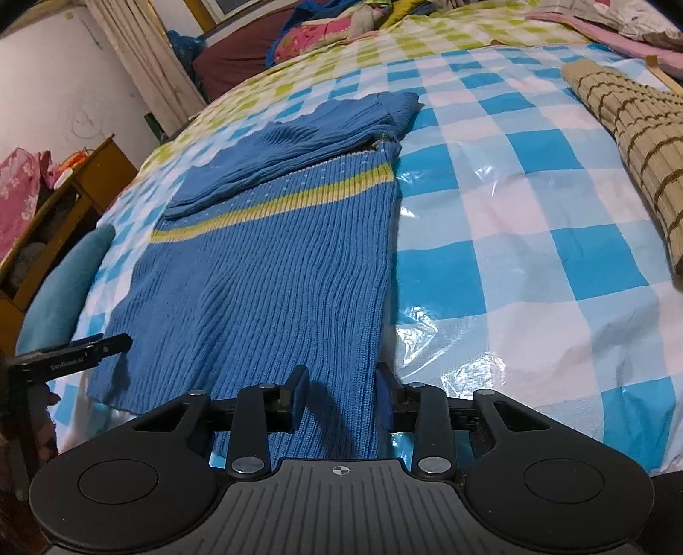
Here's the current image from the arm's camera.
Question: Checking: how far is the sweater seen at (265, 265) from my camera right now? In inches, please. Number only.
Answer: 9.6

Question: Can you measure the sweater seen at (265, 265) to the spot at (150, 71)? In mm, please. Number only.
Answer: 2514

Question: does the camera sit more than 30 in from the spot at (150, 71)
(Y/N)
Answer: Y

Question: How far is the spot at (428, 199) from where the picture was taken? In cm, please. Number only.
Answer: 22.5

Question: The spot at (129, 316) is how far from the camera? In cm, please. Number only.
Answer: 30.0

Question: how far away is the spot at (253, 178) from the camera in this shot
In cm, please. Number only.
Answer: 32.2

